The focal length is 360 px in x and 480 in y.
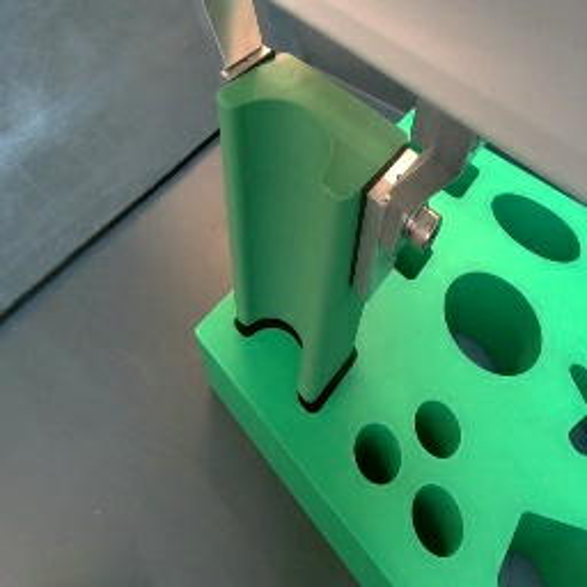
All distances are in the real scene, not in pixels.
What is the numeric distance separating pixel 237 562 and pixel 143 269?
0.577 ft

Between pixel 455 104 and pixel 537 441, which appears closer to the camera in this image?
pixel 455 104

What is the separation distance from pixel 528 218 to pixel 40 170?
0.366m

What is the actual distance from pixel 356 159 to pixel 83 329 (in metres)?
0.228

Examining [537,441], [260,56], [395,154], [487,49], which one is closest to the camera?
[487,49]

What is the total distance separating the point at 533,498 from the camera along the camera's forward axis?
154 mm

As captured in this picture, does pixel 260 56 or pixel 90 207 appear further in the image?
pixel 90 207

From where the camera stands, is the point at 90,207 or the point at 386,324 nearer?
the point at 386,324

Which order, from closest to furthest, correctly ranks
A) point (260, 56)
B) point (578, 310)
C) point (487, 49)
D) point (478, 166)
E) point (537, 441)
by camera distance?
point (487, 49) → point (260, 56) → point (537, 441) → point (578, 310) → point (478, 166)

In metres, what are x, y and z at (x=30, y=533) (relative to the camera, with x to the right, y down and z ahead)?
(-0.139, 0.098, 0.193)

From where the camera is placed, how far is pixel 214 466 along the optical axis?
20.9 cm

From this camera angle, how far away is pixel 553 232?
238mm

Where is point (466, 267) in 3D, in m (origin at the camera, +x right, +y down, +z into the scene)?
(0.108, -0.012, 0.214)

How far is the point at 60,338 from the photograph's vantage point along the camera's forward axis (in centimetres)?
25.1

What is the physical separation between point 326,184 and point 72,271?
0.255 m

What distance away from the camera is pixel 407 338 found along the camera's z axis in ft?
0.629

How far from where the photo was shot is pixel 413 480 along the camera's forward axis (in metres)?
0.157

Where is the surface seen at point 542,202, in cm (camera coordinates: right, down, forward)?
(17.3, -4.6, 24.0)

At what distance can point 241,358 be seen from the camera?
18.6 centimetres

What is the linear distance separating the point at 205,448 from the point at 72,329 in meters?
0.124

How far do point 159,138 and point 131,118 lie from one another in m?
0.026

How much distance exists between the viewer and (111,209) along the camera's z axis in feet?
0.996

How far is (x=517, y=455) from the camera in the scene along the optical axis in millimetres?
163
